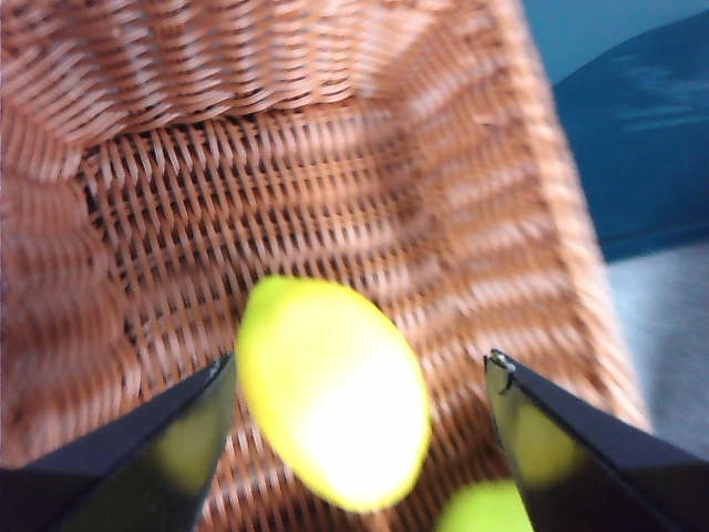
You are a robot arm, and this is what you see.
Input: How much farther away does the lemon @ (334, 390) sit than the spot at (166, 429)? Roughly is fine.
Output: 62 mm
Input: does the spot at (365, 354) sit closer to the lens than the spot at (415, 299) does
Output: yes
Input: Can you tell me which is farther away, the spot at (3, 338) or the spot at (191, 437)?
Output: the spot at (3, 338)
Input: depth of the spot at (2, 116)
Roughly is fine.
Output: 151 mm
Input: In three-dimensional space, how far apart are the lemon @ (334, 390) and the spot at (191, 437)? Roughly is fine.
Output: 58 mm
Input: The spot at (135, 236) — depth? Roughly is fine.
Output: 196 mm
